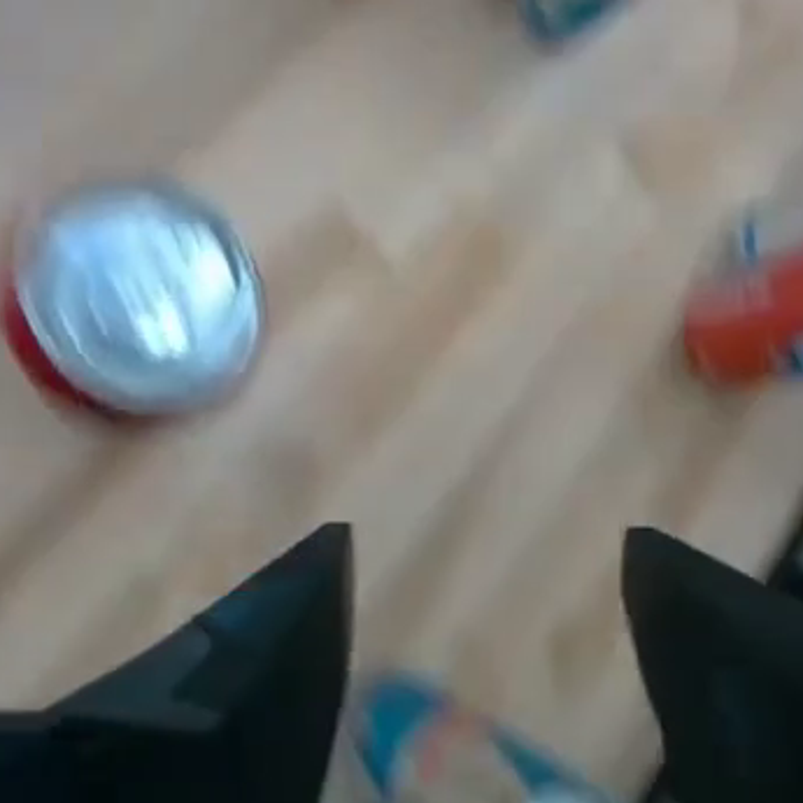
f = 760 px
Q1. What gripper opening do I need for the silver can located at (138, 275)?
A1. 5.6 centimetres

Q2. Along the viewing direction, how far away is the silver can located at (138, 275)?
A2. 17.9 centimetres

